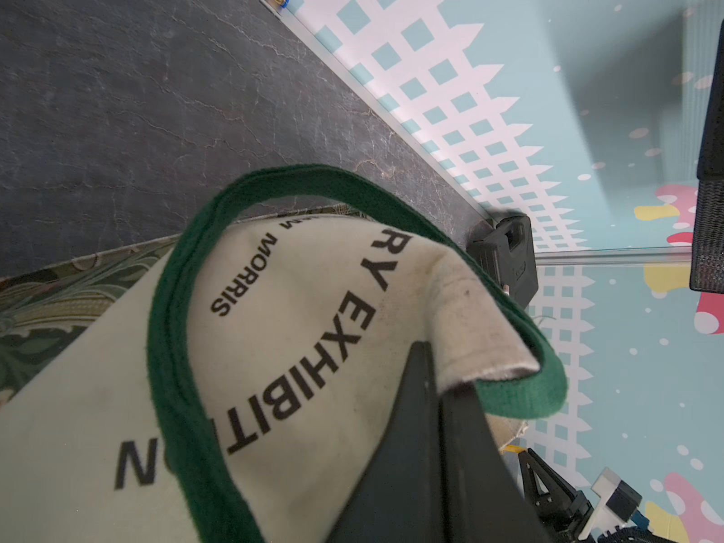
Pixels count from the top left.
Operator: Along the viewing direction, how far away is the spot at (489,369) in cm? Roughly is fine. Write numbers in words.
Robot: Eight centimetres.
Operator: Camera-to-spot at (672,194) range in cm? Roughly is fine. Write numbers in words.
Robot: Fifty-five centimetres.
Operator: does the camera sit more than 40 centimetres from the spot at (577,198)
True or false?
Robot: True.
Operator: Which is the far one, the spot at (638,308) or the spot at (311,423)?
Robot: The spot at (638,308).
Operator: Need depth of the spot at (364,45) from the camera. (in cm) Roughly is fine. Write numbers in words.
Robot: Thirty-nine centimetres.
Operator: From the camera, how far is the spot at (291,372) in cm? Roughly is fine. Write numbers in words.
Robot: Twelve centimetres.
